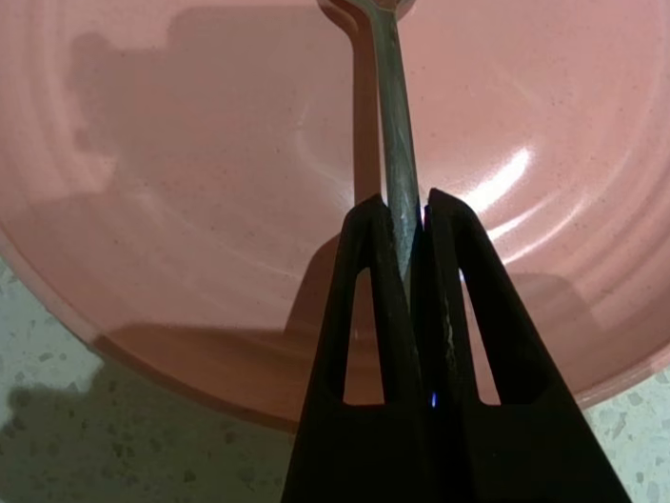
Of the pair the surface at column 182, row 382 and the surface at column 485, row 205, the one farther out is the surface at column 485, row 205.
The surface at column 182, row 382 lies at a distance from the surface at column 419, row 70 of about 89 millimetres.
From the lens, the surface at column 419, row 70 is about 147 millimetres away.
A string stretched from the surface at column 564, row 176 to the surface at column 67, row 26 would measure 121 millimetres.
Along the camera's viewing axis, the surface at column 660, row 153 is 139 millimetres out.
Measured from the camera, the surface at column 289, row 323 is 135 millimetres away.
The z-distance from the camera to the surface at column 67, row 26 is 144 millimetres.
